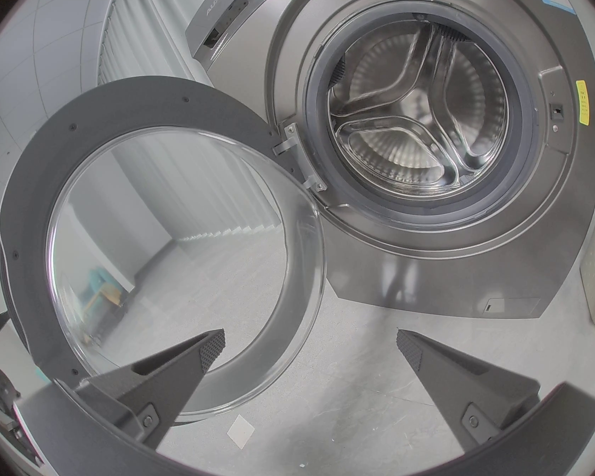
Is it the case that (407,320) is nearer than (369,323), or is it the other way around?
(407,320)

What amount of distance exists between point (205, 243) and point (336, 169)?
6.665ft

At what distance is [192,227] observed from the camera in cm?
221.0

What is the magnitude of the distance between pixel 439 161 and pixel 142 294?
2.846 metres

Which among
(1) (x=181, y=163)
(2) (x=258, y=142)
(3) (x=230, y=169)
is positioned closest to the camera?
(2) (x=258, y=142)

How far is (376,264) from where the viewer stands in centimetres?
38.6

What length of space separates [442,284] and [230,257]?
1340mm

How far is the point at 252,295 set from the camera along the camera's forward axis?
872 mm

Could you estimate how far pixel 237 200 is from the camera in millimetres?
1398

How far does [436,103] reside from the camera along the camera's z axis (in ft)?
1.021

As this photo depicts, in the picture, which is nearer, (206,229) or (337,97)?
(337,97)

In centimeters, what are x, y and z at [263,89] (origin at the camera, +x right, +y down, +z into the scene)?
(-5.8, -24.0, 24.8)

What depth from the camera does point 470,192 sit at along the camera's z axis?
8.38 inches

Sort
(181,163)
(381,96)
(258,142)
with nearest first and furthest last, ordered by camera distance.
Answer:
1. (258,142)
2. (381,96)
3. (181,163)

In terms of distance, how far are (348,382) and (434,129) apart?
68.3cm

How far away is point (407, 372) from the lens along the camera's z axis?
1.085 feet

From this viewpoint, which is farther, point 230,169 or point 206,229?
point 206,229

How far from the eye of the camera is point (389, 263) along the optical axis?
362 millimetres

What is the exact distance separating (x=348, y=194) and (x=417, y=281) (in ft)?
0.804

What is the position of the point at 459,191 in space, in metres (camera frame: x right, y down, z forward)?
(0.266, -0.078, 0.235)

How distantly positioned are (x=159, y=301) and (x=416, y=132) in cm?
203.0

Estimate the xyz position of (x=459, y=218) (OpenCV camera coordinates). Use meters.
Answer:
(0.242, -0.030, 0.217)

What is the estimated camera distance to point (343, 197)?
320mm
